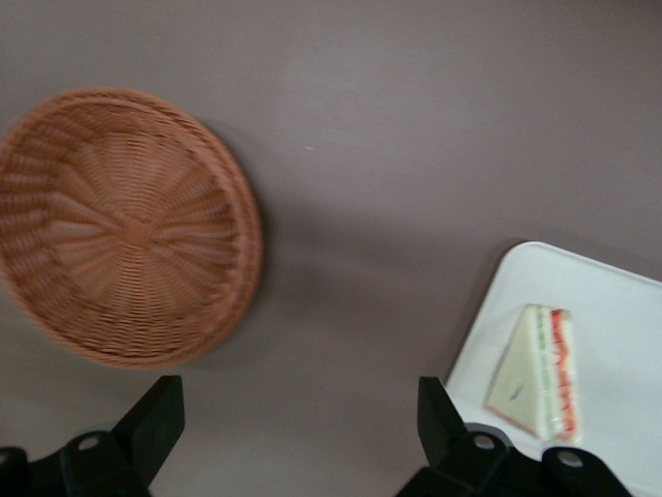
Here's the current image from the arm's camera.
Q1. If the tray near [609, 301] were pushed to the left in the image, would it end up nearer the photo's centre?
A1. Yes

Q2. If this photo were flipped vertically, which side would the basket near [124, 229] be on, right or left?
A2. Left

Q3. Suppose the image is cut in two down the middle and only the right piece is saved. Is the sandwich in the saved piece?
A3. Yes

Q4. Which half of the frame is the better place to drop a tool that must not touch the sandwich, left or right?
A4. Left

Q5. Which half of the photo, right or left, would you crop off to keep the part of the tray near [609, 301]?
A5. Left

